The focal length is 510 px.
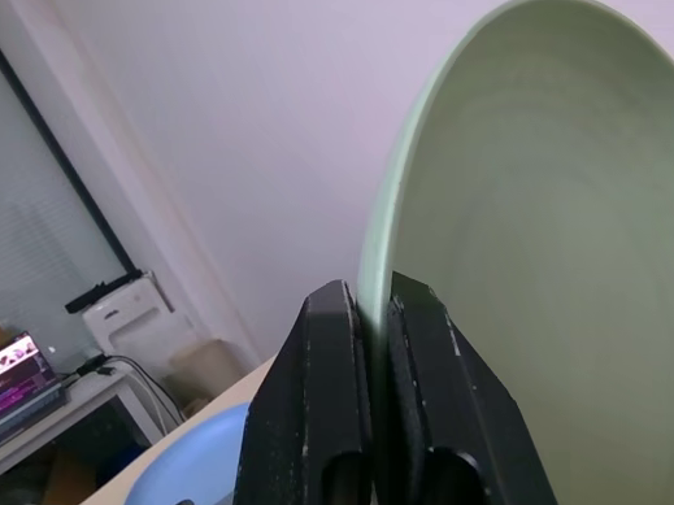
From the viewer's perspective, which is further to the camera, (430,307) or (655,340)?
(655,340)

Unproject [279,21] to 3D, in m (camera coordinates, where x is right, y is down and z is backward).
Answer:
(-0.096, -0.385, -0.853)

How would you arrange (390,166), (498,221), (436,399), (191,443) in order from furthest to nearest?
(191,443) > (498,221) > (390,166) > (436,399)

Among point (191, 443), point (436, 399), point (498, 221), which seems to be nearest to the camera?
point (436, 399)

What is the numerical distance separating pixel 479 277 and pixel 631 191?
8.0 cm

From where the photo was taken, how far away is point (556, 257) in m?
0.151

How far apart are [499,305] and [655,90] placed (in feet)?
0.312

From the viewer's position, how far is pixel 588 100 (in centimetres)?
16.0

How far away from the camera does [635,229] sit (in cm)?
17.4

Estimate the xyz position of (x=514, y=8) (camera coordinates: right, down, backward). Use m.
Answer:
(0.041, -0.057, -0.121)

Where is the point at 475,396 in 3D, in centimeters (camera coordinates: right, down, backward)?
(1.8, 1.8, -6.6)

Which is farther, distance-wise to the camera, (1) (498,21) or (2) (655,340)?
(2) (655,340)

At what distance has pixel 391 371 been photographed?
7.5 cm

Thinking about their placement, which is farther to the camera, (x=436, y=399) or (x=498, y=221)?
(x=498, y=221)

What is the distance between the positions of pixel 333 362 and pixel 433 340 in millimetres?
14

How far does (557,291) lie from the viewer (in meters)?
0.150

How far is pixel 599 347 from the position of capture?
0.157 m

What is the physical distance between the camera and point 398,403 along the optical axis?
7.1cm

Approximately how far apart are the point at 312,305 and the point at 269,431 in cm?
2.1

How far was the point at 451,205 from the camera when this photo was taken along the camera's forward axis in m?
0.124

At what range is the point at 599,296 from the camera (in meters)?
0.161

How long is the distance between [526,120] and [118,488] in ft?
2.228
